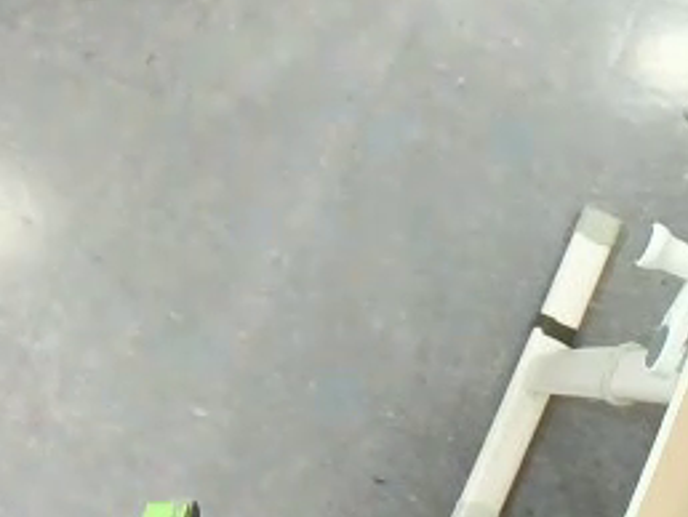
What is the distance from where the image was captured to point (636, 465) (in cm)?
135.7

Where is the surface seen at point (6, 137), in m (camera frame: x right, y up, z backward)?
(-0.517, 0.178, -1.406)

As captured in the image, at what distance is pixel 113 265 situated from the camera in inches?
54.53

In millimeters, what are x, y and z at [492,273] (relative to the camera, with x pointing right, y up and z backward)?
(212, -22, -1383)

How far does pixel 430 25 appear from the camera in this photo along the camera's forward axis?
142.0 centimetres

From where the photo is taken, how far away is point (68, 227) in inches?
54.76

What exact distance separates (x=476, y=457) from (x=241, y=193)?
1.662ft

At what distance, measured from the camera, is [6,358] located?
4.499 ft

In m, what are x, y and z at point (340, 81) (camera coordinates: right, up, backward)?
(-0.009, 0.260, -1.410)

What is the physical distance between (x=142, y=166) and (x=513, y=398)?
0.629m

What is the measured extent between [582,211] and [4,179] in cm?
86.2

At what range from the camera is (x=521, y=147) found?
140.1 centimetres

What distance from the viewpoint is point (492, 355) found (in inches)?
54.03

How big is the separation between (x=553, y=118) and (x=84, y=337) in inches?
30.04

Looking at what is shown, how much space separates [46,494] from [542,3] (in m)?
1.047

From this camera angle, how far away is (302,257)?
1385mm

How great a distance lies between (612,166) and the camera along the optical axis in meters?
1.398

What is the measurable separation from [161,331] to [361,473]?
0.348 m
